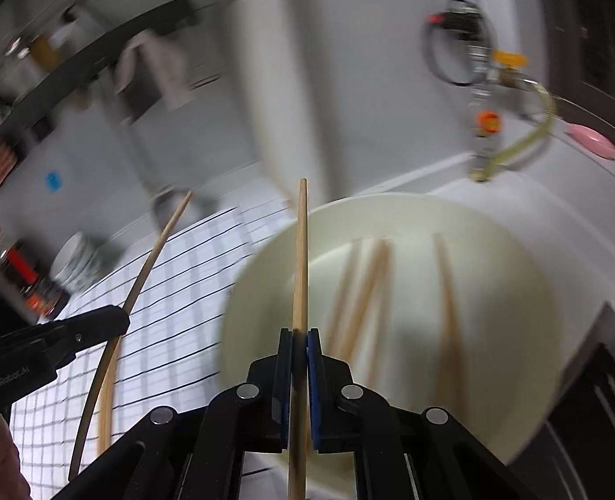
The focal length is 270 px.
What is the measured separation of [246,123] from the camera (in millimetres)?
501

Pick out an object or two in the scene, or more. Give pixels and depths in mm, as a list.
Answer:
- cream basin (517, 328): 198 mm

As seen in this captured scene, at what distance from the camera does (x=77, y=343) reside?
0.101m

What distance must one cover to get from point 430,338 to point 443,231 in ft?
0.426

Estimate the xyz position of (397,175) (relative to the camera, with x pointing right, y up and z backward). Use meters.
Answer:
(0.136, 0.115, -0.389)

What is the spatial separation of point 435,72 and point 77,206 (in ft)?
2.327

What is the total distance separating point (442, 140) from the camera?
0.380 meters

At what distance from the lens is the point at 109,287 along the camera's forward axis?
410 mm

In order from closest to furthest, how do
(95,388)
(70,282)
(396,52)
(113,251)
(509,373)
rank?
(95,388) → (509,373) → (396,52) → (70,282) → (113,251)

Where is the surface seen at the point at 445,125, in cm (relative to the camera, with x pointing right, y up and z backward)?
(22.0, 20.5, -36.3)

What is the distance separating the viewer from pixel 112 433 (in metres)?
0.215

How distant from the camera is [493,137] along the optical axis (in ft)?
1.095

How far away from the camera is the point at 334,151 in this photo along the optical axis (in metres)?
0.326

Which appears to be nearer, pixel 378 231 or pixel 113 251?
pixel 378 231

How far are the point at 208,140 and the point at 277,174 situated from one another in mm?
173

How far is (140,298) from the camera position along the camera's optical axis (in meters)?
0.388

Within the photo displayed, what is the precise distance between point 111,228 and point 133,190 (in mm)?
112

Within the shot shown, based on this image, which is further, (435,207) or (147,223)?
(147,223)
